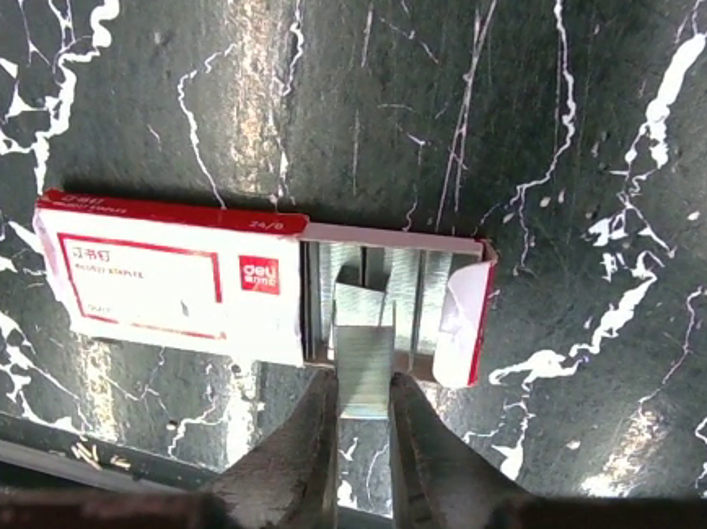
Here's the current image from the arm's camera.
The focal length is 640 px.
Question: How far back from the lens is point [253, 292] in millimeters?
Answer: 158

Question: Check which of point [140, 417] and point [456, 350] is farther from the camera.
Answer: point [140, 417]

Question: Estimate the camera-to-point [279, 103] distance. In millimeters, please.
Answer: 145

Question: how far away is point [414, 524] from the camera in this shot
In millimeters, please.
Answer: 67

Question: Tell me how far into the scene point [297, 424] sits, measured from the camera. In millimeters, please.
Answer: 109

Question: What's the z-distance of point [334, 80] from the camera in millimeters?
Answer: 139

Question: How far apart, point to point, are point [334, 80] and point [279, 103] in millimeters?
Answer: 14

